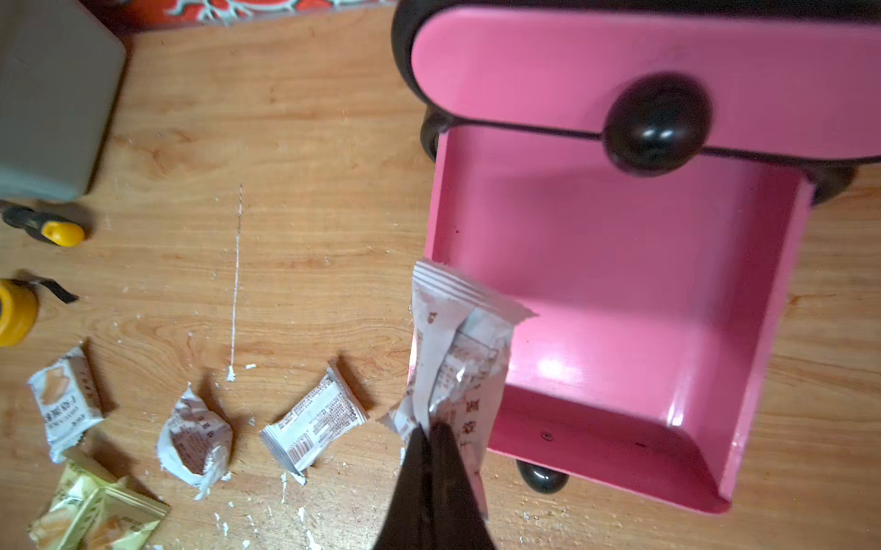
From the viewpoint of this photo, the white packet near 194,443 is 9.6 in away.
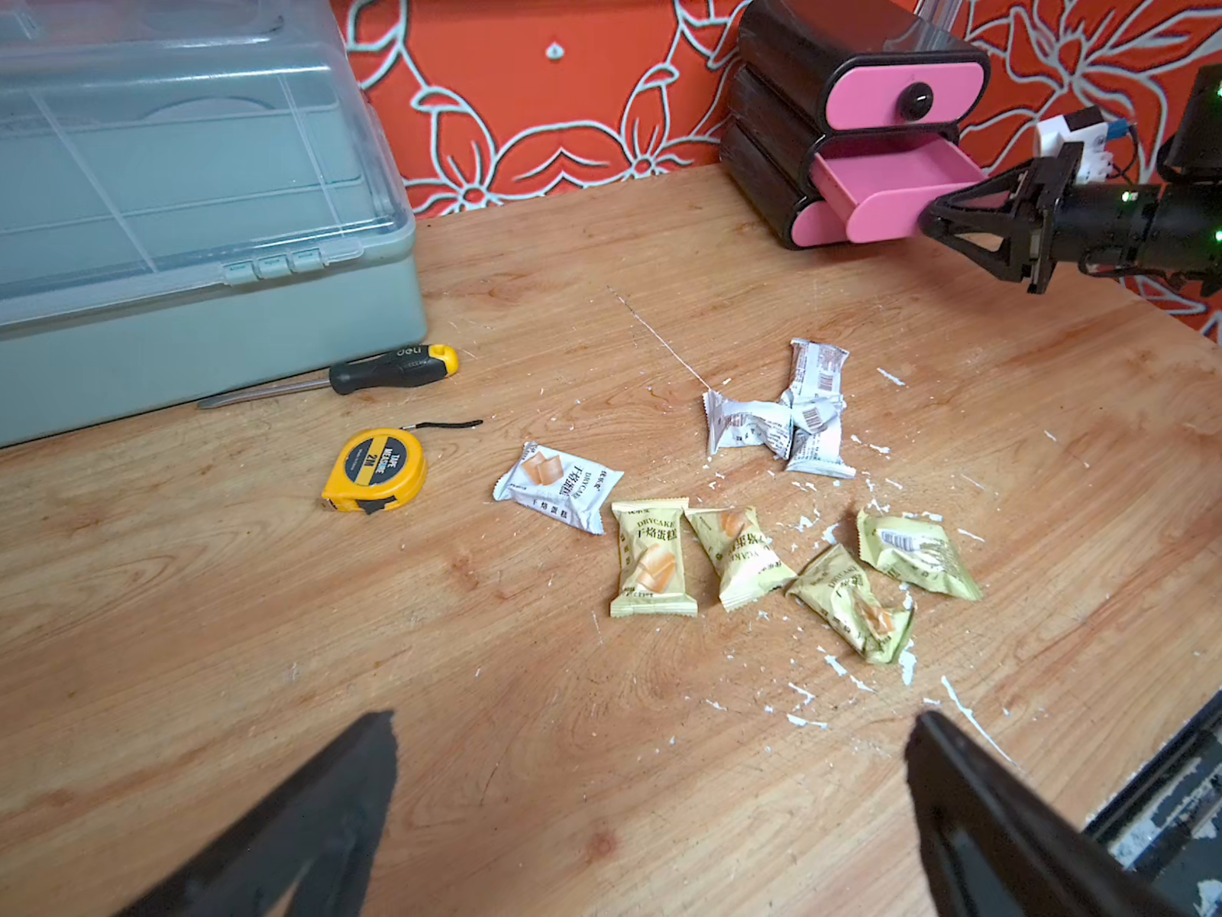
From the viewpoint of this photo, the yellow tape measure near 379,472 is 14.0 in away.
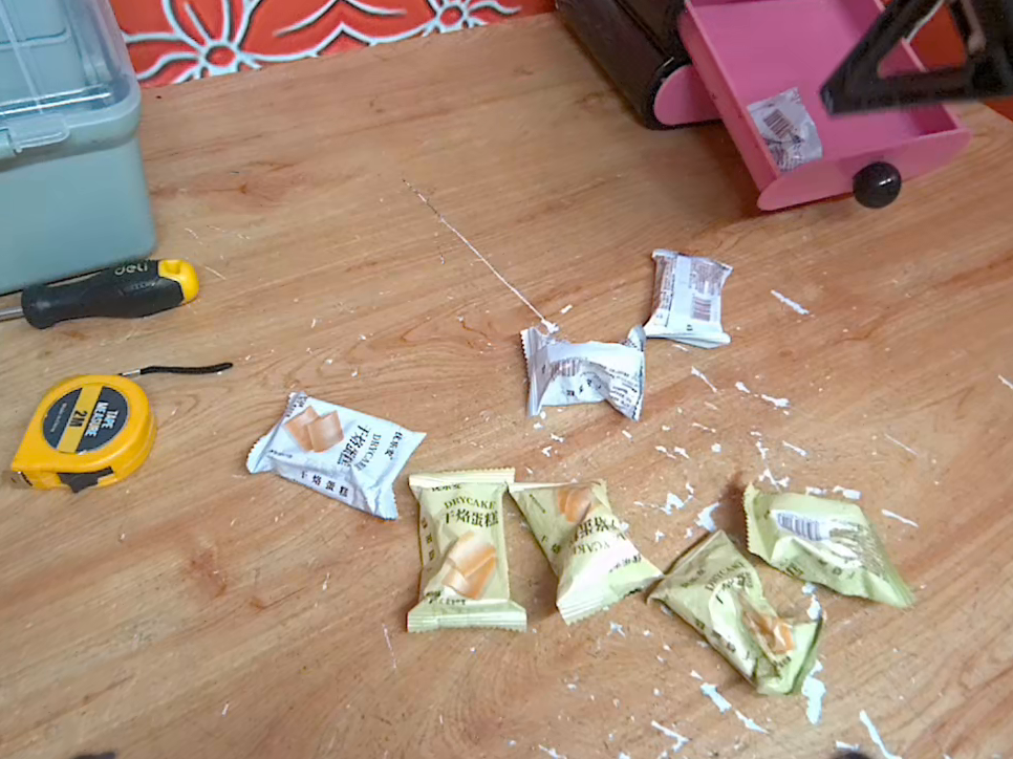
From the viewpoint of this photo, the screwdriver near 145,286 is 16.5 in away.
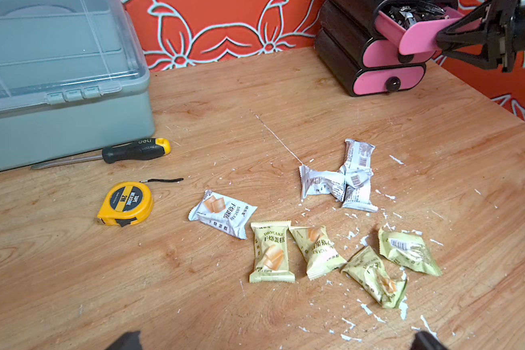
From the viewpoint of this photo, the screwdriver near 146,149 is 16.4 in away.
